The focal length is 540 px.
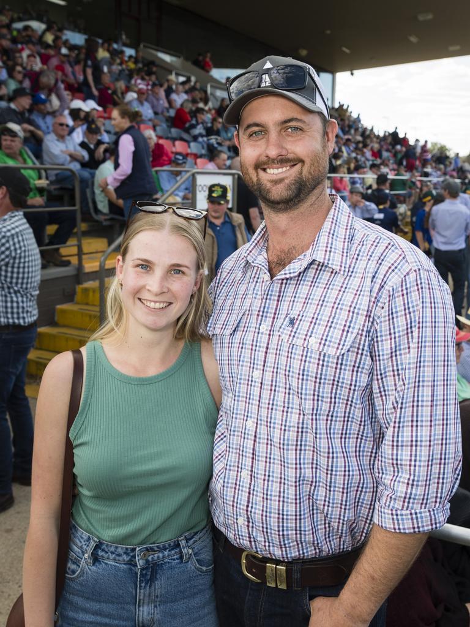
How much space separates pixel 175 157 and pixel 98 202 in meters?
2.89

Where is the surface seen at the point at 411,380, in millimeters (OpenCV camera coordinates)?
(391, 148, 1199)

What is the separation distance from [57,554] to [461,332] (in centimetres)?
290

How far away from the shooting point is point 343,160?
17.2 metres

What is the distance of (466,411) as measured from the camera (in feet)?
7.82

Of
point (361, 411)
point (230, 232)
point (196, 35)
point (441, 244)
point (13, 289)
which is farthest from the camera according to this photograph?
point (196, 35)

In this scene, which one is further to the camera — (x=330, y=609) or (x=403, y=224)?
(x=403, y=224)

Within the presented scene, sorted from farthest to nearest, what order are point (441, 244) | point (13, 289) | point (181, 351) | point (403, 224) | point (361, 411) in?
point (403, 224)
point (441, 244)
point (13, 289)
point (181, 351)
point (361, 411)

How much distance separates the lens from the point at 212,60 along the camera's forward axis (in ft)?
77.5

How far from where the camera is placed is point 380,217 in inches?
324

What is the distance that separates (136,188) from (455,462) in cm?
556

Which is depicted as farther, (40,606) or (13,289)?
(13,289)

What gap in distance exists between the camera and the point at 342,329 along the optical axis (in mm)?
1310

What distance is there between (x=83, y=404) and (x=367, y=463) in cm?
77

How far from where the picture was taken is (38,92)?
10.1 meters

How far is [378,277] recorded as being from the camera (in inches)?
50.9

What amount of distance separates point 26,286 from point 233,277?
2.34 m

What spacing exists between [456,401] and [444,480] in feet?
0.58

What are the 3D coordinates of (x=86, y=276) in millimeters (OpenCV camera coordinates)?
(-1825, -455, 6660)

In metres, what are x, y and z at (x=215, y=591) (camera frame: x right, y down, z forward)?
(-0.06, 0.81, 1.58)

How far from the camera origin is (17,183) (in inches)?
142

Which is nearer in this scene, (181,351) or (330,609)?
(330,609)

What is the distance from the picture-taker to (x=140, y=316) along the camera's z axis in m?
1.59
